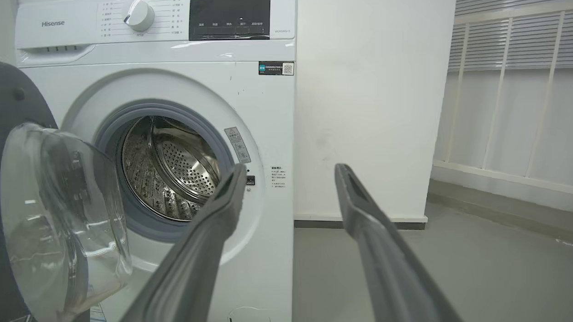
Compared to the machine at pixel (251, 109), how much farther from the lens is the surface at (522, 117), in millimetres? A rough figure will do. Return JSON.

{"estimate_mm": 773}

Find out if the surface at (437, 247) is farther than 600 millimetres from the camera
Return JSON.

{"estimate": true}

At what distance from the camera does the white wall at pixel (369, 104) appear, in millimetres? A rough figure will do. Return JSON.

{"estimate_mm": 998}

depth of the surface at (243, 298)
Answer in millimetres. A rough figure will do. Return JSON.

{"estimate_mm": 582}

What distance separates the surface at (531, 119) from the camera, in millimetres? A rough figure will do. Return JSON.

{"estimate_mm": 1197}

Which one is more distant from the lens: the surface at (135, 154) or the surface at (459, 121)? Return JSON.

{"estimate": "surface at (459, 121)"}

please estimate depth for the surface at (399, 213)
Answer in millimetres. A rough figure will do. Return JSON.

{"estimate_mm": 1139}

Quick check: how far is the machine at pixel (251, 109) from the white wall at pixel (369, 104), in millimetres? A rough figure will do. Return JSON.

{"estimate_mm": 719}

